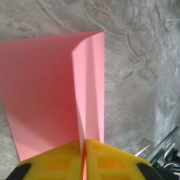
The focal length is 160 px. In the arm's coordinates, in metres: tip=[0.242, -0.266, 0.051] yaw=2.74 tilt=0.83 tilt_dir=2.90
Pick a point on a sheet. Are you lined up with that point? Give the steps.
Sheet: at (36, 90)
Spot straight below the gripper: (51, 128)
Offset right in the image: about -0.008 m
Offset up in the image: about 0.030 m
Image right, in the arm's axes = (cos(yaw), sin(yaw)) = (cos(2.74), sin(2.74)) = (-0.920, 0.391)
Image up, in the arm's axes = (-sin(yaw), cos(yaw)) = (-0.391, -0.920)
Move = offset right * image right + offset up * image up = -0.008 * (-0.920, 0.391) + 0.030 * (-0.391, -0.920) = (-0.004, -0.031) m
Goal = tip + move = (0.242, -0.266) + (-0.004, -0.031) = (0.238, -0.297) m
Length of the move = sqrt((-0.004)^2 + (-0.031)^2) = 0.031 m
Lined up (within 0.02 m)? 0.031 >= 0.02, so no
